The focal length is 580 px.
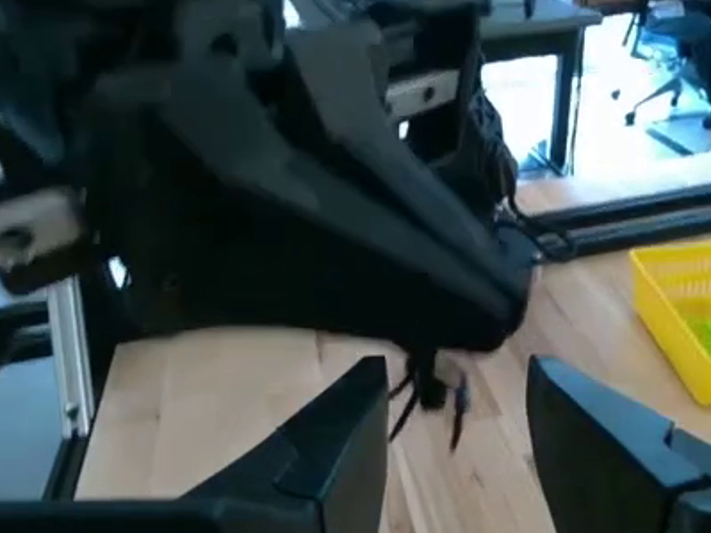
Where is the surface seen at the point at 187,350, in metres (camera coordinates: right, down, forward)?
(-0.154, 0.079, 0.556)

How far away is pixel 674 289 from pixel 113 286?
1.697 ft

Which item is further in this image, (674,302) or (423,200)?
(674,302)

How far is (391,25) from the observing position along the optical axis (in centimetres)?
17.3

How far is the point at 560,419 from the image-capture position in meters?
0.084

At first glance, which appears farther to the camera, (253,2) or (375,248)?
(253,2)

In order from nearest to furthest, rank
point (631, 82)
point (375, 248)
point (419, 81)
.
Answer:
point (375, 248) → point (419, 81) → point (631, 82)

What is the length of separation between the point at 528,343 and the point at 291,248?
42.7 cm

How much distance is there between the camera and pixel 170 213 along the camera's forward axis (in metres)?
0.120

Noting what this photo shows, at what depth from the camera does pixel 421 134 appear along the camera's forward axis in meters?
0.204

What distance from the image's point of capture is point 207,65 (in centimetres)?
12.0

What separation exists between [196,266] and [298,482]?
76 millimetres

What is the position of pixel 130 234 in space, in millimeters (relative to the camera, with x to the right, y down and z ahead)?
(-43, -6, 117)

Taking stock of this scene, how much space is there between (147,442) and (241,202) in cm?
40.6

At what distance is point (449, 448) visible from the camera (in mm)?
418

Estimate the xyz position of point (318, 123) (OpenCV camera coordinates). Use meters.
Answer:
(-0.008, -0.031, 0.127)

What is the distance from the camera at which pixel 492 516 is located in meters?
0.368

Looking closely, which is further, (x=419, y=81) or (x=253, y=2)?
(x=419, y=81)

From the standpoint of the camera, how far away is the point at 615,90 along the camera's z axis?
129.30 inches

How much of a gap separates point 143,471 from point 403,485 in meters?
0.194

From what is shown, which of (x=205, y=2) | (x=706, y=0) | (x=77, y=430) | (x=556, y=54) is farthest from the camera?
(x=706, y=0)

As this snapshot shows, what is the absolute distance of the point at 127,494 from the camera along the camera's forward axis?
0.425m

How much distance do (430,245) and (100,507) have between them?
3.11 inches
